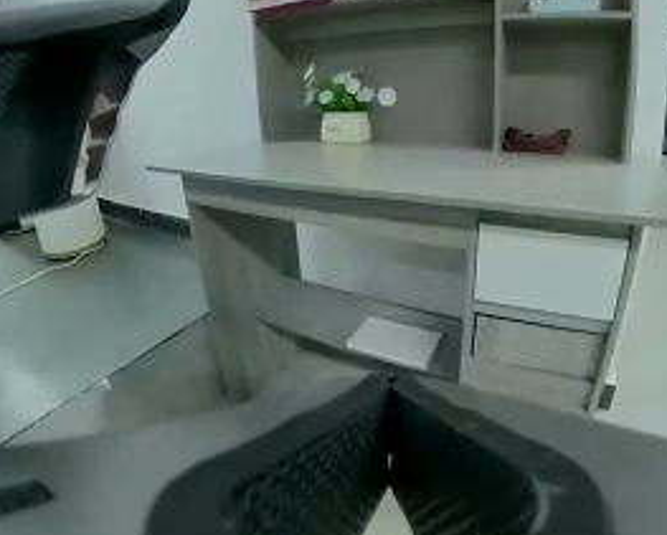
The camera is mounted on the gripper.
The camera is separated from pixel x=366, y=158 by 73.6 centimeters.
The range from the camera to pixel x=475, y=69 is 74.2 centimeters.
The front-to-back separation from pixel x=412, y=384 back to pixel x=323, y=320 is 92.1 centimeters.
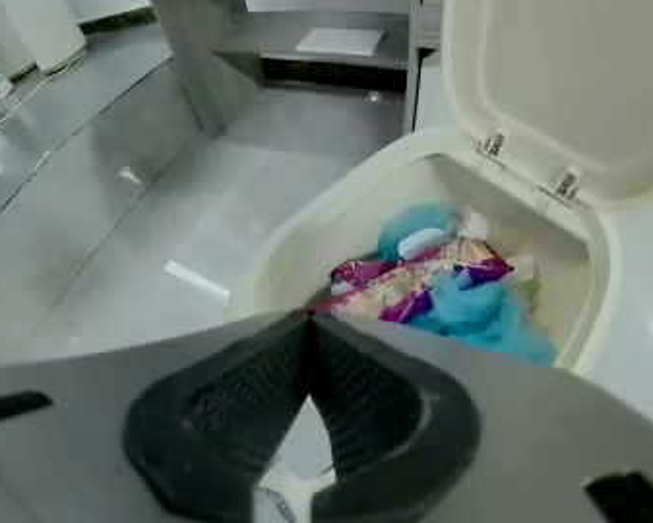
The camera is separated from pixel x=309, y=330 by 11.2 centimeters.
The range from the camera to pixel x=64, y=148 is 51.9 centimeters.
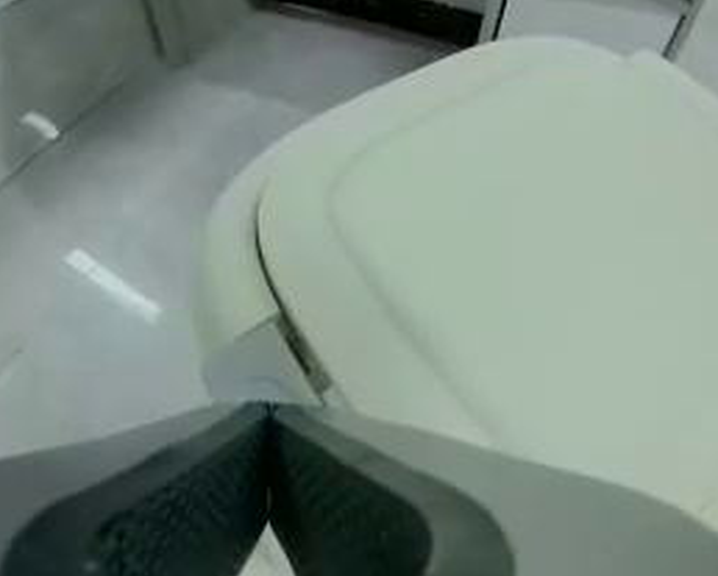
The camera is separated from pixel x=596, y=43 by 43.3 centimeters.
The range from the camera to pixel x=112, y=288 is 55.9 centimeters.
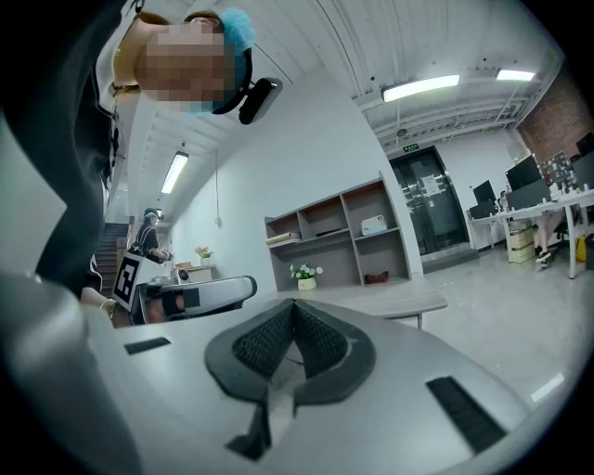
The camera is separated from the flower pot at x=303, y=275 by 92.7 centimeters.
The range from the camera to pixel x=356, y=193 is 81.7 centimeters.
